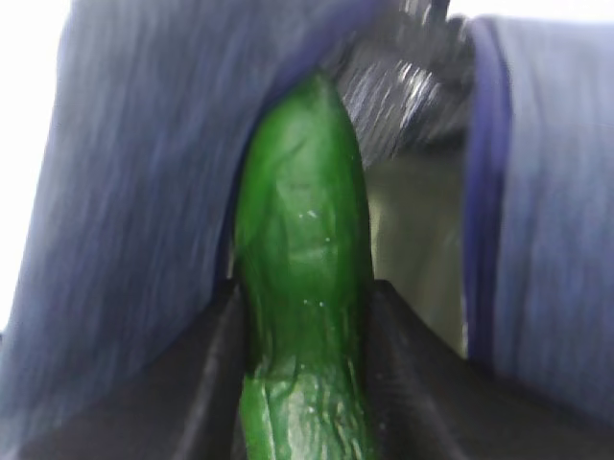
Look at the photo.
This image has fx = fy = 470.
Q: If I'm looking through this camera, how far away is the long dark green cucumber seen at column 302, row 278?
A: 10.3 cm
Q: How far are the long dark green cucumber seen at column 302, row 278 and the spot at pixel column 382, row 341 from each other?
A: 2.1 cm
Q: Depth check: which is nearer the camera, the spot at pixel column 297, row 250 or the spot at pixel column 530, row 430?
A: The spot at pixel column 530, row 430
Q: From this vantage point, how far off is the spot at pixel column 299, row 185?
A: 10.4 cm
Q: What is the depth separation between the spot at pixel column 525, row 409 and the spot at pixel column 382, row 341, the farther of the two?
A: 2.8 cm
